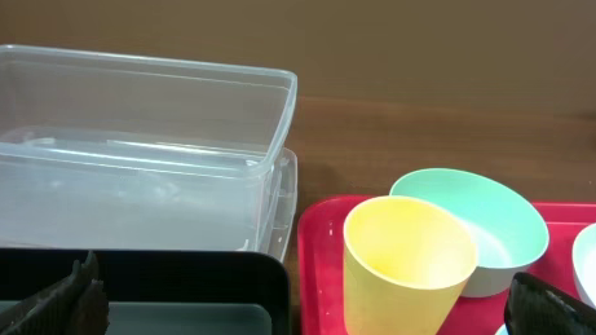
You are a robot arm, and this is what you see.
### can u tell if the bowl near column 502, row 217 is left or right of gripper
right

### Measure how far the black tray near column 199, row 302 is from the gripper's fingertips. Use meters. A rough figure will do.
about 0.22 m

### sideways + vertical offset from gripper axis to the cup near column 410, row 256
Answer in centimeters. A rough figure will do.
right: 7 cm and down: 12 cm

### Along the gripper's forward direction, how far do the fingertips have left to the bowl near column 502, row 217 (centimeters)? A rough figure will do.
about 23 cm

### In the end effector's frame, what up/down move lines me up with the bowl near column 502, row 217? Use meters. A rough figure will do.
down: 0.15 m

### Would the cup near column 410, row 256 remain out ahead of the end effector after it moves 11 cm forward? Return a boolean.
true

